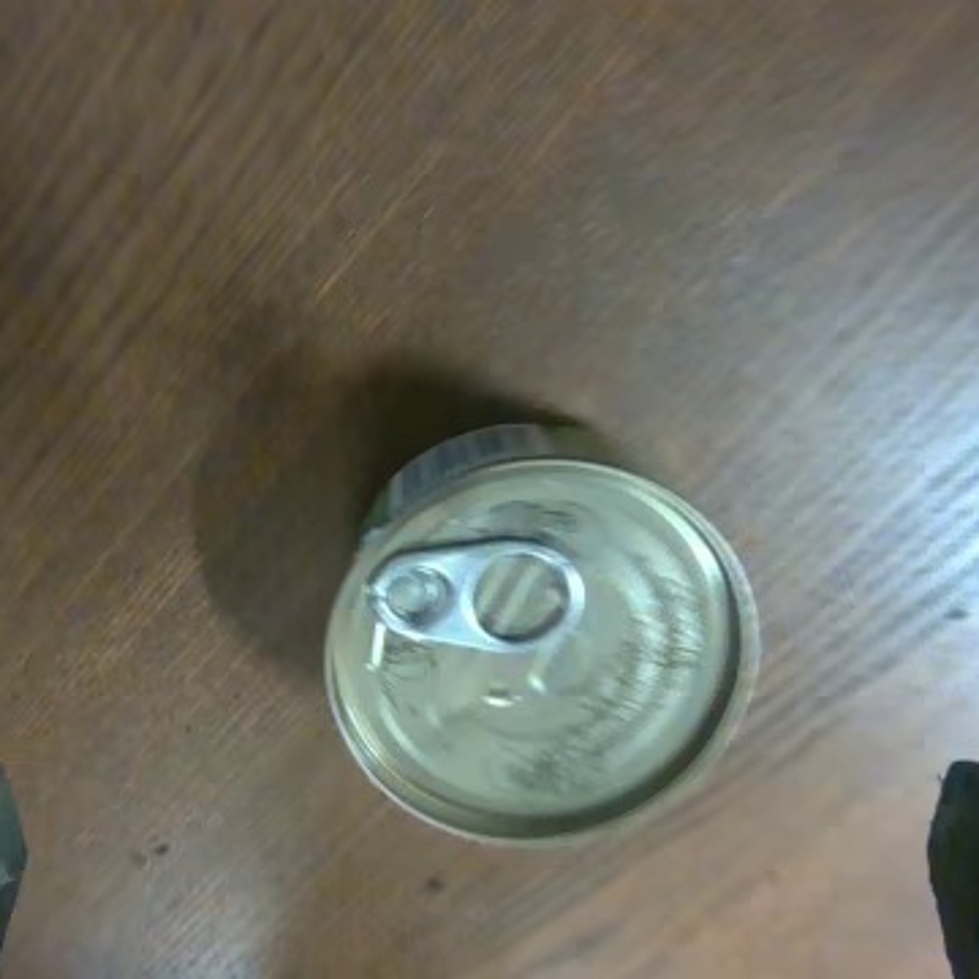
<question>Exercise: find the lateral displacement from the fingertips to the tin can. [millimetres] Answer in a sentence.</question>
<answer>Compared with the fingertips, the tin can sits off to the side by 11 mm to the right.</answer>
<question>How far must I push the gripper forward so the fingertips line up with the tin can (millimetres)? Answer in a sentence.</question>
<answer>In the pointing direction, the distance still to close between the jaws and the tin can is 58 mm.</answer>
